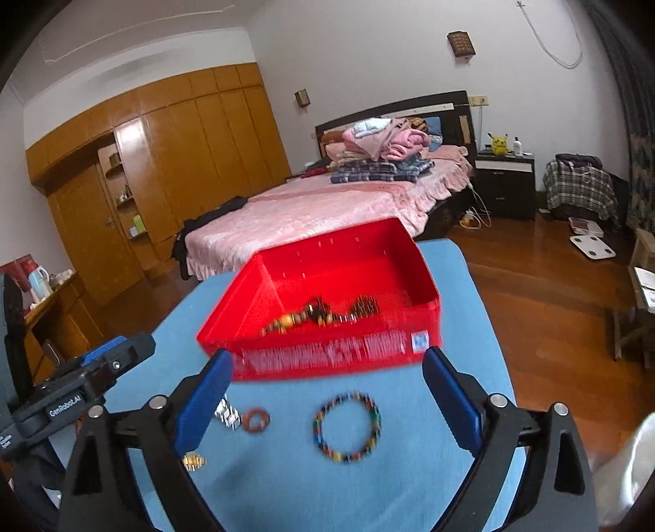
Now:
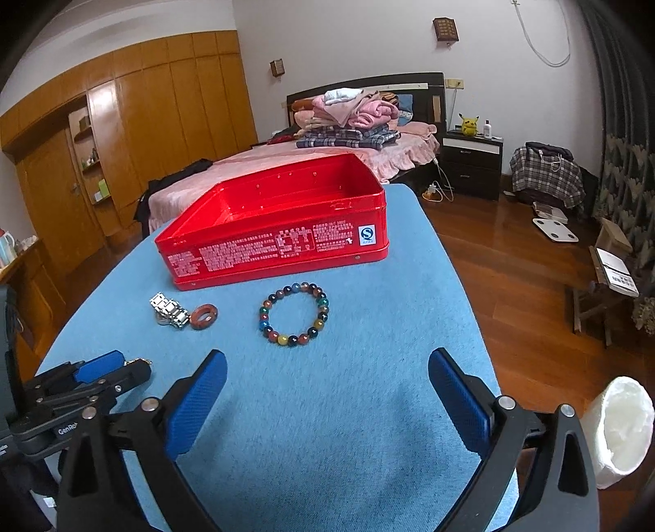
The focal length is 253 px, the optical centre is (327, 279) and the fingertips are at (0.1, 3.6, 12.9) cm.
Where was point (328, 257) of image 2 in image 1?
[380, 361]
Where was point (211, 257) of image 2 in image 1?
[258, 360]
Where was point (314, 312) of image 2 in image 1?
[367, 428]
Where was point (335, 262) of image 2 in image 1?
[387, 364]
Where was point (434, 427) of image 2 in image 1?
out of view
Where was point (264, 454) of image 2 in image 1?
out of view
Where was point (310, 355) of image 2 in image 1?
[364, 475]
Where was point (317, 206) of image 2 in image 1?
[369, 321]
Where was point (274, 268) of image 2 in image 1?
[325, 370]
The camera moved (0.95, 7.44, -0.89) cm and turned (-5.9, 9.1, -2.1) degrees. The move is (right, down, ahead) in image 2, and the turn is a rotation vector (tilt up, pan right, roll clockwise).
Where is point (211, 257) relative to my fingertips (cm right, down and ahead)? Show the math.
Same point in image 1: (258, 360)
Lens distortion: too large to triangulate
Depth: about 23.2 cm
Right of the camera: about -11.5 cm
Down from the camera: about -2.2 cm
From the fingertips = (right, down, depth) - fingertips = (-11.5, -2.2, 23.2) - (0.1, 3.6, 12.9) = (-11.6, -5.8, 10.3) cm
Between the fingers? no
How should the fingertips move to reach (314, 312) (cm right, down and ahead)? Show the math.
Same point in image 1: (367, 428)
Lens distortion: too large to triangulate
Depth: about 20.1 cm
Right of the camera = (x - centre x) * depth / focal length = (314 - 327) * 20.1 / 253 = -1.0 cm
Down from the camera = (y - centre y) * depth / focal length = (312 - 279) * 20.1 / 253 = 2.6 cm
From the fingertips = (right, down, depth) - fingertips = (-1.0, 2.6, 20.1) - (0.1, 3.6, 12.9) = (-1.1, -1.0, 7.2) cm
Between the fingers? no
